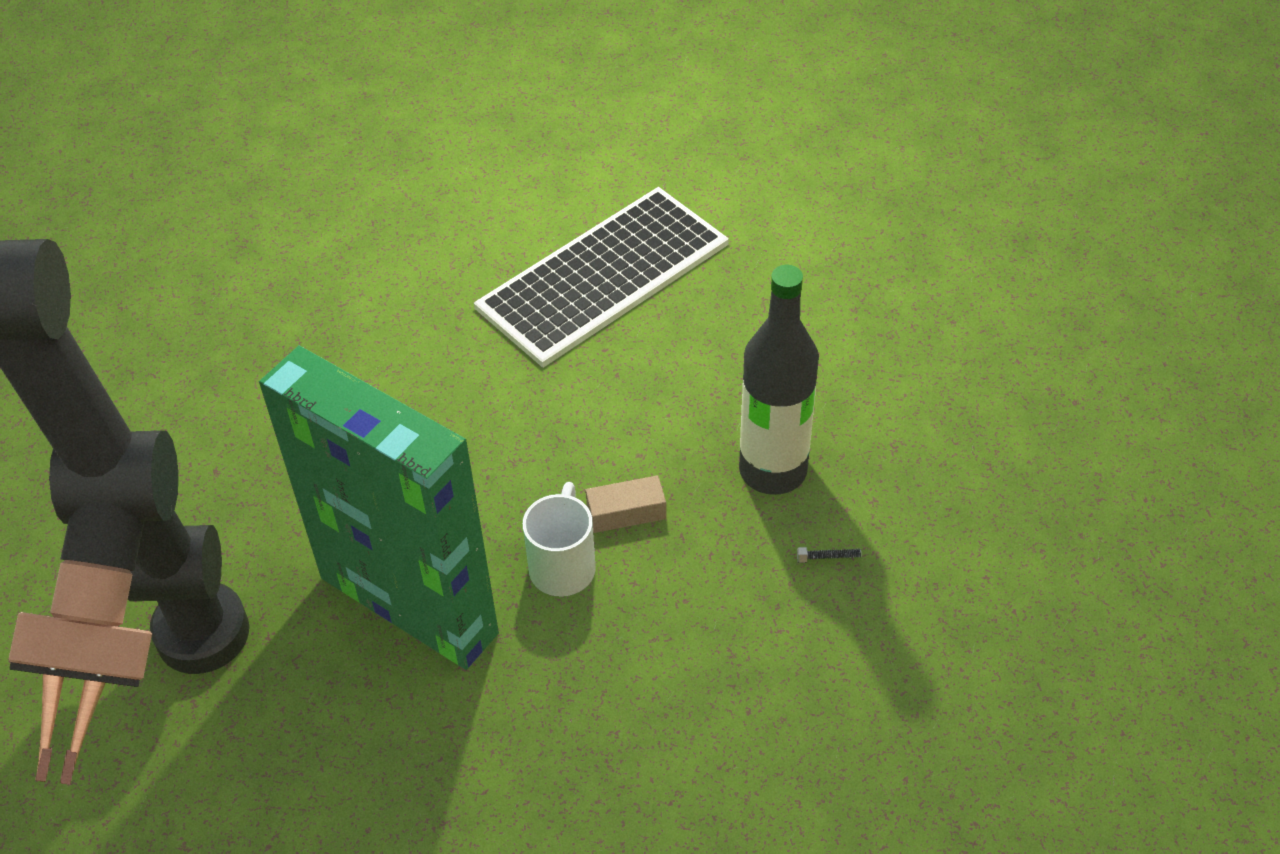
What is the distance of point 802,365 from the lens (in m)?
1.582

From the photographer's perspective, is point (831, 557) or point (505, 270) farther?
point (505, 270)

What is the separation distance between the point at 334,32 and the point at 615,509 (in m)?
0.969

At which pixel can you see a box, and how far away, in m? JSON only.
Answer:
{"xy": [385, 504], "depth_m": 1.439}

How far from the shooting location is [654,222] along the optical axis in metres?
1.980

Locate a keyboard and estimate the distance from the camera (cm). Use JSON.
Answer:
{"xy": [600, 276], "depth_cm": 192.2}

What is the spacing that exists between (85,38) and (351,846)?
1.343 m

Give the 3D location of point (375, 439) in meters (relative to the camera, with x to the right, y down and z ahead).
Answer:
(-0.231, 0.011, 1.378)

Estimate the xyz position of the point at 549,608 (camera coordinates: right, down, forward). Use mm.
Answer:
(-94, 189, 1642)

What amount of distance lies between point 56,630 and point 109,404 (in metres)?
0.176

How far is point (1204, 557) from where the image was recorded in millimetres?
1666

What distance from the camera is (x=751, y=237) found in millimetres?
1984

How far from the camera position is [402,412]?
4.581 feet

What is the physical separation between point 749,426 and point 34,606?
0.773m

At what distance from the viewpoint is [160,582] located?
58.82 inches

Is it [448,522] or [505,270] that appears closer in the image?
[448,522]

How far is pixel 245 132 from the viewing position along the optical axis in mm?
2132

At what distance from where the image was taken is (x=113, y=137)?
2.131 meters

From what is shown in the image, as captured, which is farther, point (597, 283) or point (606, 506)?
point (597, 283)
